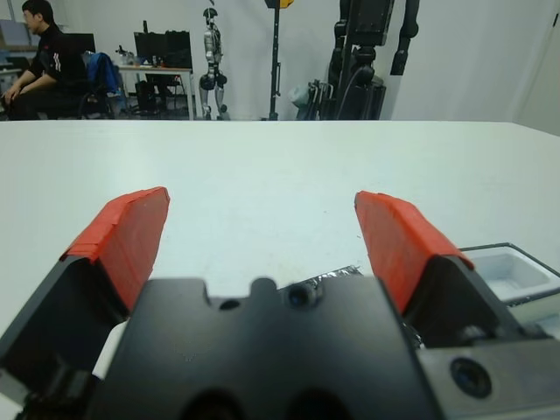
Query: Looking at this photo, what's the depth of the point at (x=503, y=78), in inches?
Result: approximately 82.6 inches
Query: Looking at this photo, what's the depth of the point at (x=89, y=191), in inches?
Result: approximately 11.0 inches
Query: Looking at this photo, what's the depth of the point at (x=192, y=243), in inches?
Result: approximately 7.9 inches
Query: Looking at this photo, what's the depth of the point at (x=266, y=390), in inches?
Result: approximately 1.8 inches
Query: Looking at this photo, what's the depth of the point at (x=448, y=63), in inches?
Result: approximately 82.9 inches
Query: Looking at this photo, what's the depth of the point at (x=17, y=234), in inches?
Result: approximately 8.4 inches
